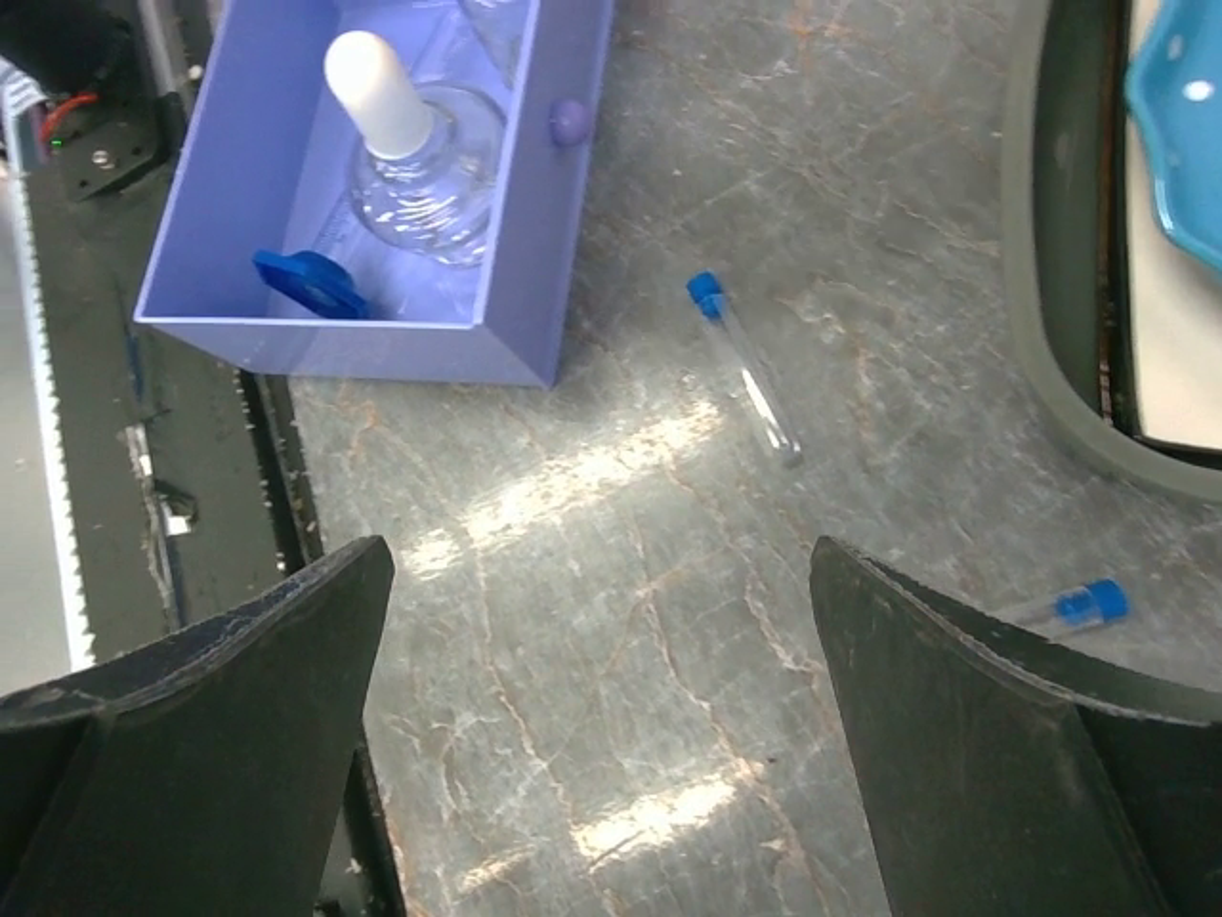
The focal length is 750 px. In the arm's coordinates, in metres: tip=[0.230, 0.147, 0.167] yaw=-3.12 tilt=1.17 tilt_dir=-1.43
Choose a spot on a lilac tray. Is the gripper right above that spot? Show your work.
Lilac tray: at (270, 142)
Going straight down, the gripper lands at: (702, 621)
Offset right in the picture ≈ -0.207 m
Offset up in the picture ≈ 0.242 m
Picture right, in the arm's axes = (cos(yaw), sin(yaw)) = (cos(-3.12), sin(-3.12)) = (-1.000, -0.022)
Picture up, in the arm's axes = (-sin(yaw), cos(yaw)) = (0.022, -1.000)
Move = offset right × picture right + offset up × picture up = -0.207 × (-1.000, -0.022) + 0.242 × (0.022, -1.000) = (0.212, -0.237) m
New position = tip + move = (0.230, 0.147) + (0.212, -0.237) = (0.442, -0.090) m
Length of the move = √(0.212² + (-0.237)²) = 0.318 m
Lined up (within 0.02 m)? 0.318 ≥ 0.02, so no
